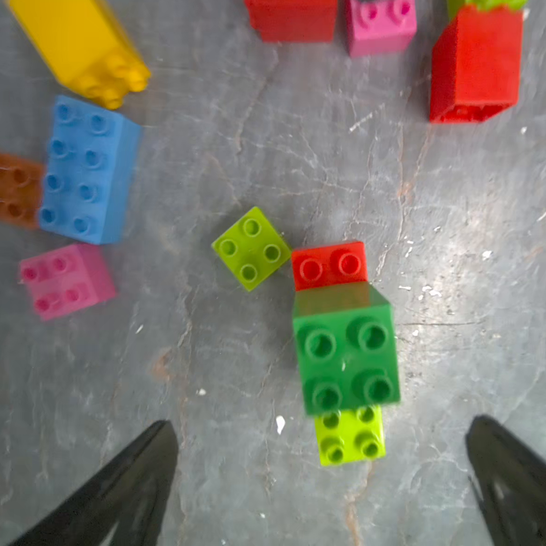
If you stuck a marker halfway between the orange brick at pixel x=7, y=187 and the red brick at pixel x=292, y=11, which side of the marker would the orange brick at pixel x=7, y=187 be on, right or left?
left
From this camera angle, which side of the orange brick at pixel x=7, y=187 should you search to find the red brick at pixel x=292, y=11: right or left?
right
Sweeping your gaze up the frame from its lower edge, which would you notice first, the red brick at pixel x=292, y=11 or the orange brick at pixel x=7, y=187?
the orange brick
